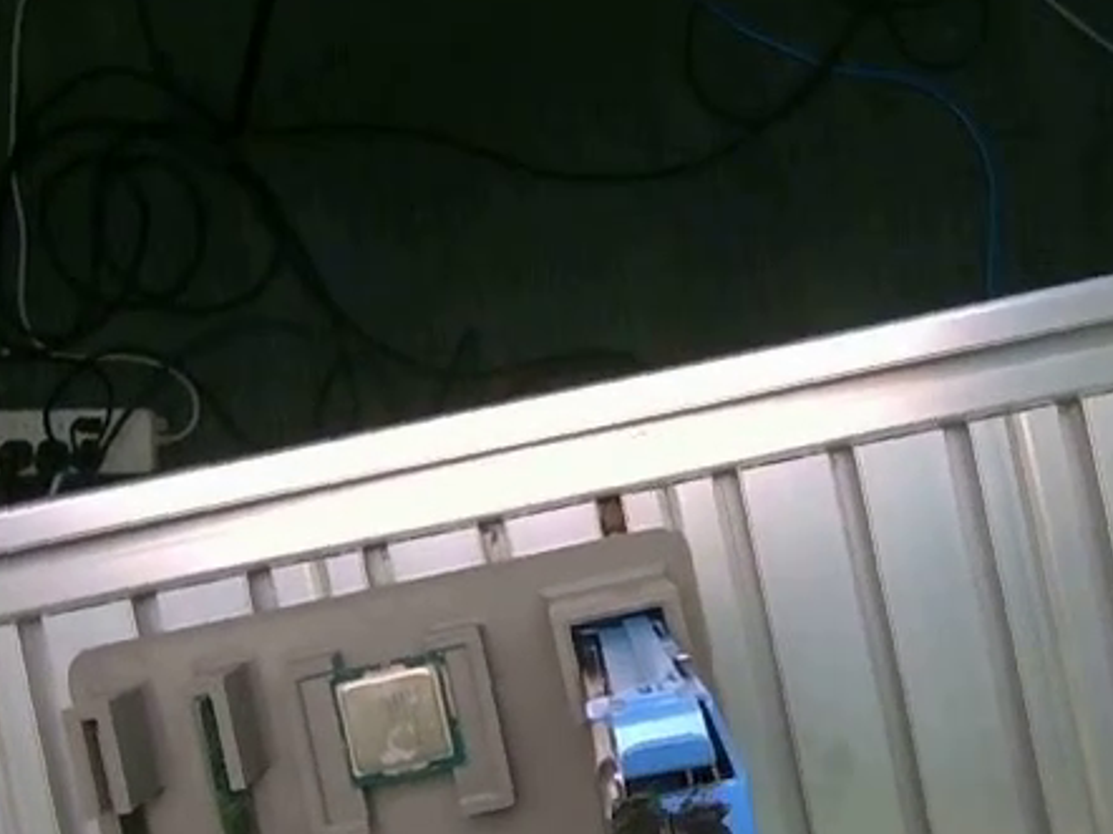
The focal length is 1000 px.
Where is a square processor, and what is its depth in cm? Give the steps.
Location: (396, 711)
Endpoints: (386, 668), (408, 774)
Size in the image = sqrt((408 - 386)^2 + (774 - 668)^2) = 108 px
Actual size: about 3.4 cm
Depth = focal length * actual size / size in the image = 1000 * 3.4 / 108 = 31.5 cm
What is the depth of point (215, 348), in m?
1.15
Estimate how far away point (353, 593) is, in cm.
32.5
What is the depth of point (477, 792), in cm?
31.4
